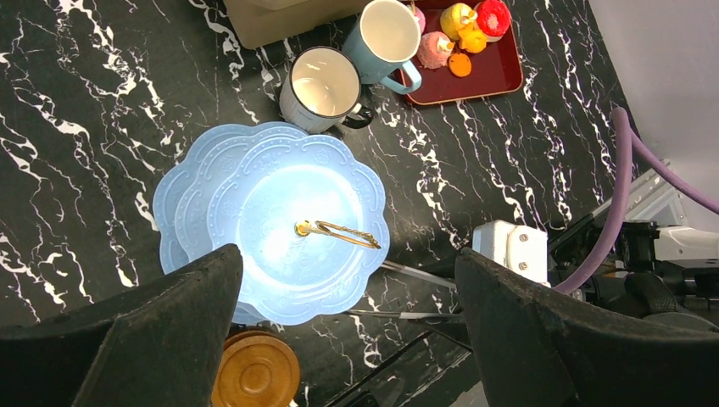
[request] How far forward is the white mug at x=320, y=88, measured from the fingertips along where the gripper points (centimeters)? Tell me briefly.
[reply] The white mug at x=320, y=88: 30.5 cm.
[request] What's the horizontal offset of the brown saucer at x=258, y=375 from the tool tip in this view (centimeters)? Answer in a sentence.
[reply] That's 11.6 cm left.
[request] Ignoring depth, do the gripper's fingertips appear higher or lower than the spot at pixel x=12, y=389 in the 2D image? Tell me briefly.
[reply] In the 2D image, the gripper's fingertips appear higher than the spot at pixel x=12, y=389.
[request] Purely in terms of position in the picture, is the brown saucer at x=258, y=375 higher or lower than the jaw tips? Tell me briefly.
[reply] The brown saucer at x=258, y=375 is lower in the picture.
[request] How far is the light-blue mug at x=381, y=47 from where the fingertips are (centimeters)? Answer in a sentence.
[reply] It's 37.2 cm.
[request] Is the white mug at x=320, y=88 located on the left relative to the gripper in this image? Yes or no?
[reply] Yes.
